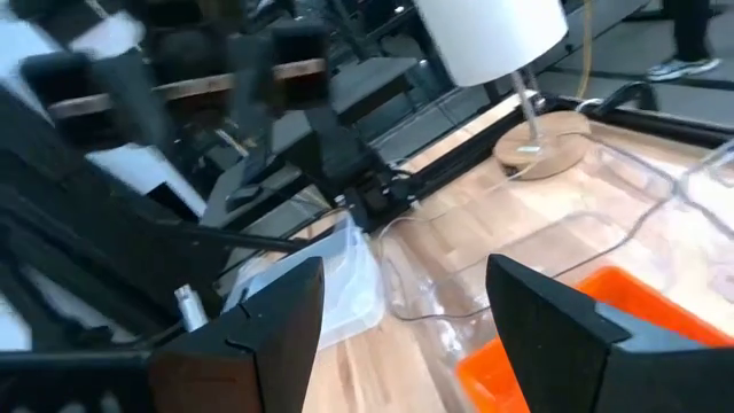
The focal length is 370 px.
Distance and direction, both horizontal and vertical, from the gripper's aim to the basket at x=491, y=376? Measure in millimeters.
86 mm right, 182 mm down
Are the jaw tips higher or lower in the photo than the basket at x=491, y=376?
higher
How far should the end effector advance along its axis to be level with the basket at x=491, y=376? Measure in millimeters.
~138 mm
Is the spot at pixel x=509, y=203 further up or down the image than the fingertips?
up
